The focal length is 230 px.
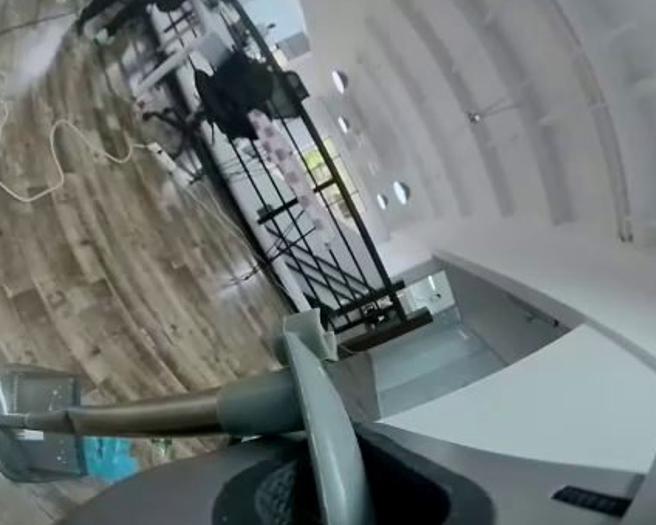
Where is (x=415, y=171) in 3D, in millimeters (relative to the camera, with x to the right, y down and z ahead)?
(2176, -2389, 5725)

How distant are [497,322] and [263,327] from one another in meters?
4.189

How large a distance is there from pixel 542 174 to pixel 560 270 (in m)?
1.668

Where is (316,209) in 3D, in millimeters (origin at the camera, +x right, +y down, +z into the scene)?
(-81, -366, 1639)

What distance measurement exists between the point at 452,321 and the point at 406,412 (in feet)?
14.572

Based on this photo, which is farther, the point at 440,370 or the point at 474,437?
the point at 440,370

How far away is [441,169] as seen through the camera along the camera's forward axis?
16.326ft

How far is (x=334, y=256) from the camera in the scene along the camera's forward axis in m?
2.558

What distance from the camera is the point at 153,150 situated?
137.7cm

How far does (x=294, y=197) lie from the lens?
2367 mm

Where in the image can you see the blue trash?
[107,456]

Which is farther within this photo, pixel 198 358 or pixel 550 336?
pixel 550 336

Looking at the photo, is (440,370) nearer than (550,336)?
No

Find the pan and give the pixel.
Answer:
(31,423)

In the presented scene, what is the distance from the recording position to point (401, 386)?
397.3cm

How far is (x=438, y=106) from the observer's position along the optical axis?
13.483ft

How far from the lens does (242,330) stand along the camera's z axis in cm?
144.2

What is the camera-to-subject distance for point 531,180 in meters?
2.706

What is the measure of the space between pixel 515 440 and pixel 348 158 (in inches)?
263.88
